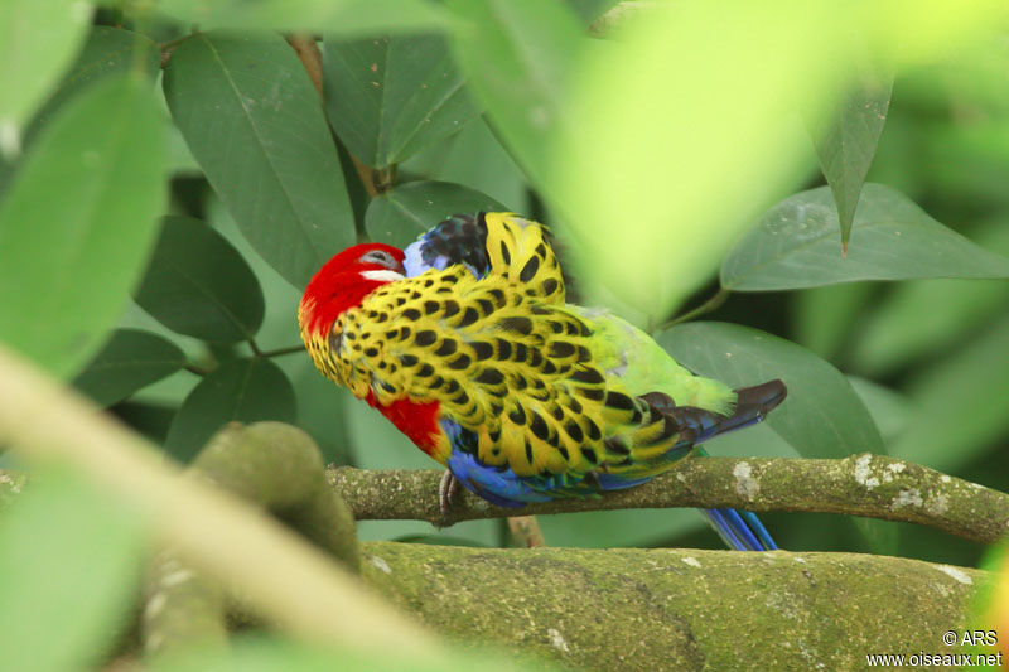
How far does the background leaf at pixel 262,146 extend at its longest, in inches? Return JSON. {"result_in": 3.3}
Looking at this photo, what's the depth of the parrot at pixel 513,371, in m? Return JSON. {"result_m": 0.533}
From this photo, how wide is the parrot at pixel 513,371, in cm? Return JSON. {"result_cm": 10.3}
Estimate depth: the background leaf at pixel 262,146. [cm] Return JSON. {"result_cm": 50.4}
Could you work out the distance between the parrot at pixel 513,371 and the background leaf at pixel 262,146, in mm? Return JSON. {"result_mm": 114}
